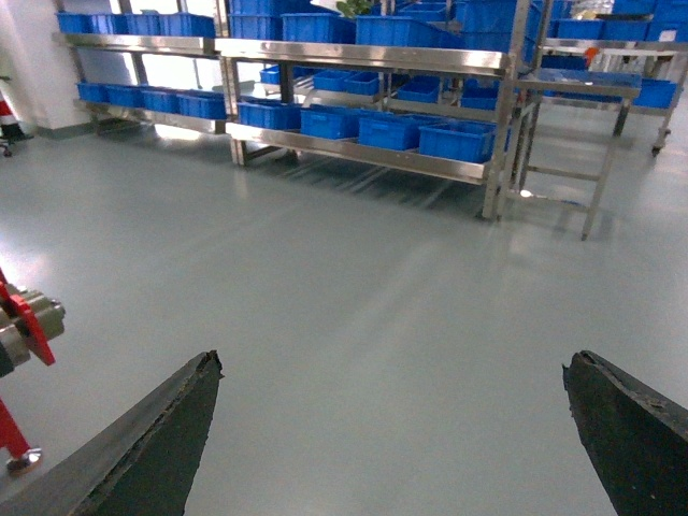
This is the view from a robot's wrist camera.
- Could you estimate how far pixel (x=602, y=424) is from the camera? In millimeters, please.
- Pixel (x=602, y=424) sits about 88 mm away.
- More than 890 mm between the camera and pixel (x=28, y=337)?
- Nope.
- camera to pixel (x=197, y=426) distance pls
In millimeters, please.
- Approximately 87 mm.
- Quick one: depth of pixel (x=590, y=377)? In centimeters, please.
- 9.2 cm from the camera.
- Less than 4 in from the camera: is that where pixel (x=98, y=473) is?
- Yep.
